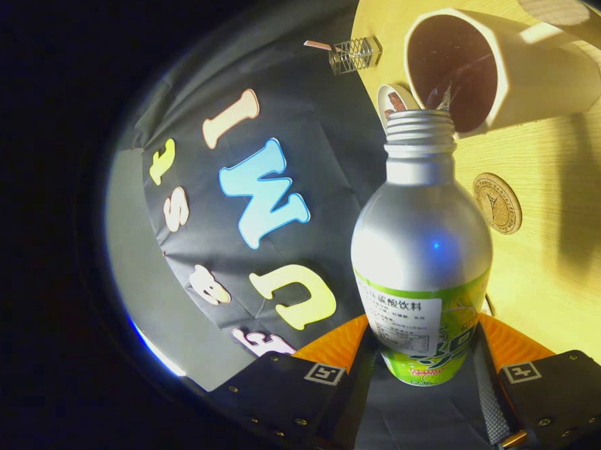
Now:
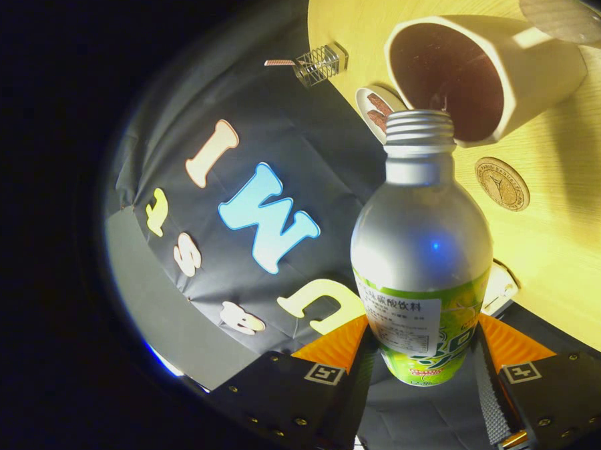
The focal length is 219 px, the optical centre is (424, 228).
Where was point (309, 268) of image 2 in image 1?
[289, 251]
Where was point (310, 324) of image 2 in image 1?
[276, 308]
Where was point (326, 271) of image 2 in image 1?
[304, 258]
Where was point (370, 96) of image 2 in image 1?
[391, 94]
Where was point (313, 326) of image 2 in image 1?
[278, 310]
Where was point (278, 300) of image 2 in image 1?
[250, 276]
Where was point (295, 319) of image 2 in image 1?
[262, 299]
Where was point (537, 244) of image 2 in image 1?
[519, 271]
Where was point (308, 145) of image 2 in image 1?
[322, 131]
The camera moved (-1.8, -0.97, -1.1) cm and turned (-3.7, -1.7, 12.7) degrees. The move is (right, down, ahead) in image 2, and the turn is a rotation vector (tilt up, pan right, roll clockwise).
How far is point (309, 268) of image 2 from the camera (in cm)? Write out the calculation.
In image 1: (289, 251)
Lens distortion: too large to triangulate
Estimated depth: about 69.9 cm
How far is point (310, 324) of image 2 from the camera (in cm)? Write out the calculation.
In image 1: (276, 308)
Lens distortion: too large to triangulate
Estimated depth: about 73.5 cm
